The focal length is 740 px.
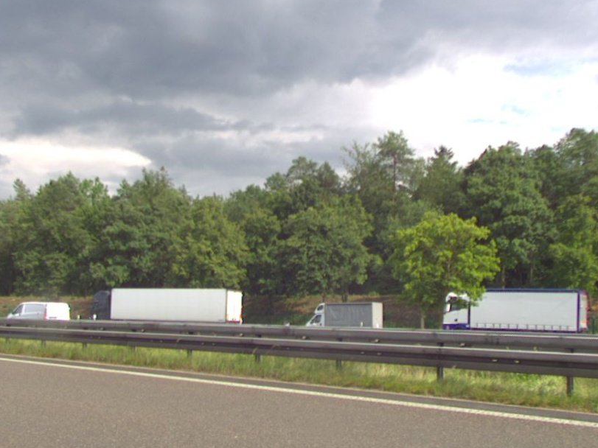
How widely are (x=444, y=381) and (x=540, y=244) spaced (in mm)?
59033

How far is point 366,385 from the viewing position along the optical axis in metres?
11.7

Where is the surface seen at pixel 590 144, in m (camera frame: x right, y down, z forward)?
(30.36, -7.91, 80.36)

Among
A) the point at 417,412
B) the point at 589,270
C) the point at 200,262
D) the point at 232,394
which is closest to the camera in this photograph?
the point at 417,412

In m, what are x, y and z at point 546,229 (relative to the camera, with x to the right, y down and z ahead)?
(21.97, 0.59, 67.69)

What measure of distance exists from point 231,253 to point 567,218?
31311 millimetres

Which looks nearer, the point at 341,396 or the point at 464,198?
the point at 341,396

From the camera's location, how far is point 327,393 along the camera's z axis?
11806mm

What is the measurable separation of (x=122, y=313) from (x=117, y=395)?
61.1 m

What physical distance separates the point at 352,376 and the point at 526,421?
12.6ft

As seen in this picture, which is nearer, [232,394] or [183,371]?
[232,394]

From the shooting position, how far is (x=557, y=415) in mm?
9608

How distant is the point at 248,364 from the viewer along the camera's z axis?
13.7 meters

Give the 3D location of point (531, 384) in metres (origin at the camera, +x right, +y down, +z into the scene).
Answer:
(3.77, 2.55, 12.09)

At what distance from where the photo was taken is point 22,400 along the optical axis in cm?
1049

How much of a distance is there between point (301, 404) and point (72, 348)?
33.1 ft

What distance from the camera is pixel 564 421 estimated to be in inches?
378

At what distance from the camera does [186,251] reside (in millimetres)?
74512

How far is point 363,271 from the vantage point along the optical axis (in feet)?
250

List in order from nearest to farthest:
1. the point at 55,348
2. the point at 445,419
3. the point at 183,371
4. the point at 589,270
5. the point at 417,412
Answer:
the point at 445,419
the point at 417,412
the point at 183,371
the point at 55,348
the point at 589,270

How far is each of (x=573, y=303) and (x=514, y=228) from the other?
14561 millimetres

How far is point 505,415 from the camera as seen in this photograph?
923 centimetres

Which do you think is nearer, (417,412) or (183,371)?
(417,412)
